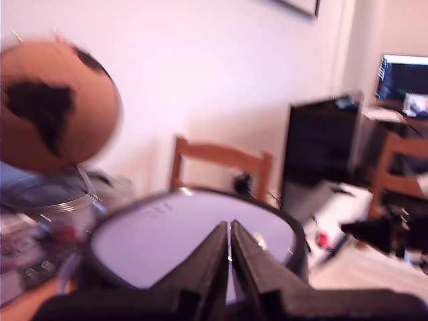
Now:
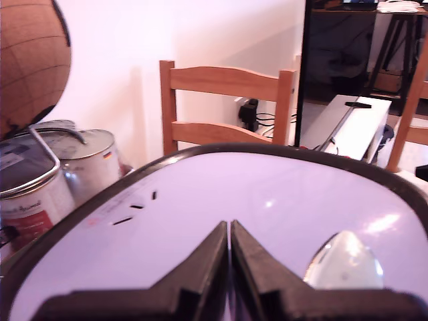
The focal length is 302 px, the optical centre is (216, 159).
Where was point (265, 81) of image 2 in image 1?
[250, 158]
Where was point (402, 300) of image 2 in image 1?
on the gripper
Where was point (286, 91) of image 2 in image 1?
[265, 167]
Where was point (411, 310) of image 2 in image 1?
on the gripper
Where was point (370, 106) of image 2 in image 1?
[353, 196]
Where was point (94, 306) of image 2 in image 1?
on the gripper
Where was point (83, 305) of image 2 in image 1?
on the gripper
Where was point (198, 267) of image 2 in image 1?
on the gripper
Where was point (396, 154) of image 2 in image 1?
hidden
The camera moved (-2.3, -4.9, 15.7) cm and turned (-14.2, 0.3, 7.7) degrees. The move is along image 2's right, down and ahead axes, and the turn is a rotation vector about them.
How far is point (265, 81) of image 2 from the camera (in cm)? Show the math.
Same point in image 1: (250, 158)
Lens distortion: small
Corrected for the turn = (250, 158) rotated by (14.2, -0.3, -7.7) degrees = (244, 77)
Parallax in x = 244 − 265 = -21 px
Pixels from centre = 244 − 216 = 28 px
Depth = (focal length × move right − pixels from centre × move ahead) / parallax = (302 × (-2.3) − 28 × 15.7) / (-21) = (-694.6 − 439.6) / (-21) = -1134.2 / (-21) = 54.0 cm
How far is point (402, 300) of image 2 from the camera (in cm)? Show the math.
Same point in image 1: it moves with the camera, so can't triangulate
Estimated depth ≈ 5.3 cm
